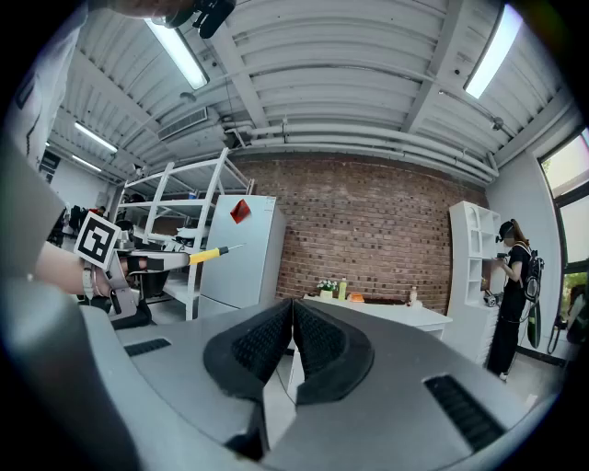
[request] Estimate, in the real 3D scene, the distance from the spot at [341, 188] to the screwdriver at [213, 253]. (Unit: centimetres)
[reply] 159 centimetres
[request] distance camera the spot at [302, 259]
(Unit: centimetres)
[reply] 148 centimetres
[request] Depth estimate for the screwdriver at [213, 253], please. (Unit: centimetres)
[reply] 27 centimetres
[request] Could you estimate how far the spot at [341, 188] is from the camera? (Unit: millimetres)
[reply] 1559 millimetres
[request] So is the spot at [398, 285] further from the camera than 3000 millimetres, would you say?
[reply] No
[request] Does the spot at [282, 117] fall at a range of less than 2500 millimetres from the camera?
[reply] Yes
